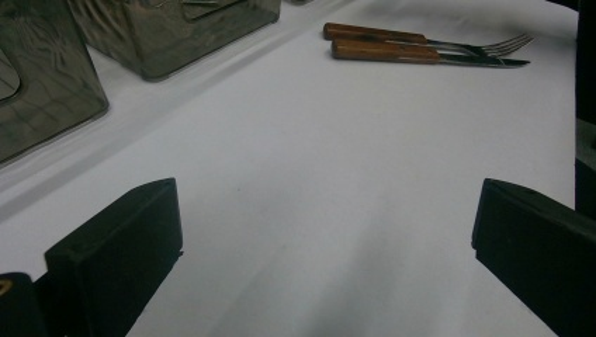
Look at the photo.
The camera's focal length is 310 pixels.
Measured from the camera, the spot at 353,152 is 19 cm away.
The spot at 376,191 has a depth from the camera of 17 cm.
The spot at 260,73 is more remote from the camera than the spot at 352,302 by 10 cm.
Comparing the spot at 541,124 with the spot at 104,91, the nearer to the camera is the spot at 104,91.
